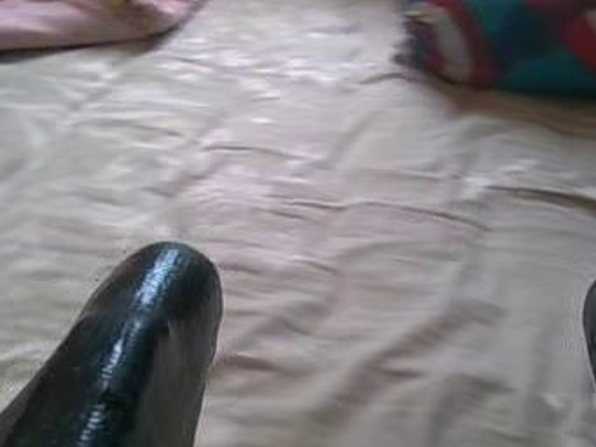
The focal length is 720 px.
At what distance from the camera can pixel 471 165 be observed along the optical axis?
2.570ft

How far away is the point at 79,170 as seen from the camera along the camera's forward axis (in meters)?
0.671

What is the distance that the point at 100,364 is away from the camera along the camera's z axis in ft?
0.228

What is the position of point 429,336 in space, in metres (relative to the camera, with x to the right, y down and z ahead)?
(0.099, 0.086, 0.525)

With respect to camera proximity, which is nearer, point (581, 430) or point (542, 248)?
point (581, 430)

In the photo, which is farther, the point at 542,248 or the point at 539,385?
the point at 542,248

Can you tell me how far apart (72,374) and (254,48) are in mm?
967

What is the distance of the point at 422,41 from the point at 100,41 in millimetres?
424

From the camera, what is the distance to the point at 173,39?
0.981m

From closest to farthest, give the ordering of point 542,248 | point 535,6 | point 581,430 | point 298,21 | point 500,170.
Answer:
point 581,430 → point 542,248 → point 500,170 → point 535,6 → point 298,21

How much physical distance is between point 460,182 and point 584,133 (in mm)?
251

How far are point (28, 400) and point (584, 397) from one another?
0.488m

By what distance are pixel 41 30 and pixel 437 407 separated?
67.6 cm

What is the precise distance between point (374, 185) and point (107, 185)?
10.18 inches

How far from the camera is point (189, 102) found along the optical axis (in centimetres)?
83.4

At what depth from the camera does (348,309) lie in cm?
54.5

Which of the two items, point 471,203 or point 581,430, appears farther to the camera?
point 471,203

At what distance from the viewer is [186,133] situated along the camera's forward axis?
30.18 inches

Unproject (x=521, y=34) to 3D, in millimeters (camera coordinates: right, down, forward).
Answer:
(292, -247, 905)

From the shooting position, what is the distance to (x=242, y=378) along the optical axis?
1.537 ft

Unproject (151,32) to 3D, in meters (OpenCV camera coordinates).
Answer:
(-0.193, -0.253, 0.959)

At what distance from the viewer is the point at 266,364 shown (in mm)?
482

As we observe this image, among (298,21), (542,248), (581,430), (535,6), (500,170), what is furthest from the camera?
(298,21)
